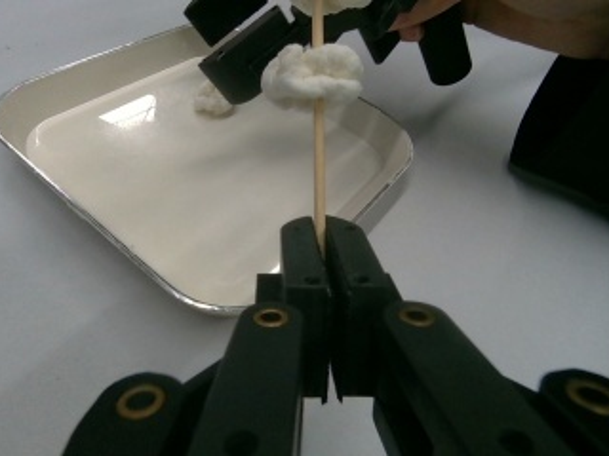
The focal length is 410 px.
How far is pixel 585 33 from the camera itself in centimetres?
21.2

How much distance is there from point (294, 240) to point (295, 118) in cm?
14.4

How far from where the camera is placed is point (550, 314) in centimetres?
18.5

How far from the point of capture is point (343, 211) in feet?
0.626

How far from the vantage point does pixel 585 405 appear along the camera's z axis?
5.7 centimetres

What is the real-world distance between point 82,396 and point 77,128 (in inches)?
4.85

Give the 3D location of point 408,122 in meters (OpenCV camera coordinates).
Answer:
(0.062, -0.064, 0.256)

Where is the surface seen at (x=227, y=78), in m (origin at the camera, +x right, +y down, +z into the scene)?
(-0.031, -0.060, 0.163)

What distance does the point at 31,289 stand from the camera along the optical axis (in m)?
0.134

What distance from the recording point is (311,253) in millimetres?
90

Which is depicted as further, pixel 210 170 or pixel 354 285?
pixel 210 170

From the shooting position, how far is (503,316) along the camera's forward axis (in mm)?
178

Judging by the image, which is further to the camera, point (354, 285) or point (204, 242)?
point (204, 242)

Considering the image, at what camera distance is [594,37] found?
0.211 m

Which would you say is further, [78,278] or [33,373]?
[78,278]

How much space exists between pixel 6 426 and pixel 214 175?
118 mm

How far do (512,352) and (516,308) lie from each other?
0.022 meters
